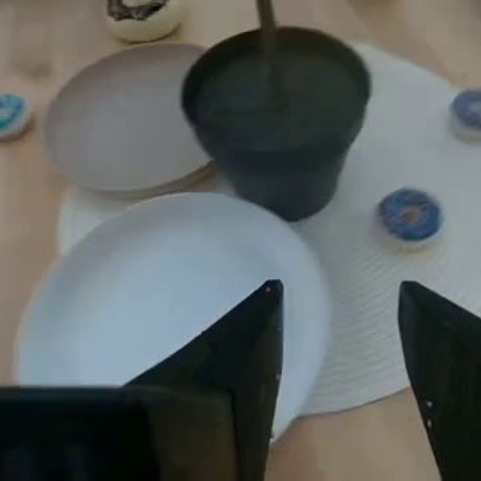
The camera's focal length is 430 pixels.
The plain white plate seen at column 169, row 265: still ahead of the fingertips after they advance 400 millimeters in the direction they face?
a: No b: Yes
a

alignment move for the blue donut seen at column 480, row 107?
a: 146 millimeters to the right, 32 millimeters down b: 146 millimeters to the left, 32 millimeters down c: 146 millimeters to the right, 32 millimeters up d: 146 millimeters to the left, 32 millimeters up
c

My fingers vs the small donut seen at column 409, row 215: how far apart, left to right?
a: 71 millimeters to the right b: 71 millimeters to the left
a

If the hand keeps moving straight where it points, how far until the fingertips are level with the small donut seen at column 409, row 215?
a: 446 millimeters b: 968 millimeters c: 205 millimeters d: 2101 millimeters
c

Lateral offset direction of the plain white plate seen at column 169, row 265 relative to the TCP: left or right?
a: left b: right
a

I need the approach-axis distance from the fingertips to the blue donut seen at column 480, row 107.
a: 522 millimeters b: 291 millimeters c: 162 millimeters d: 938 millimeters
b

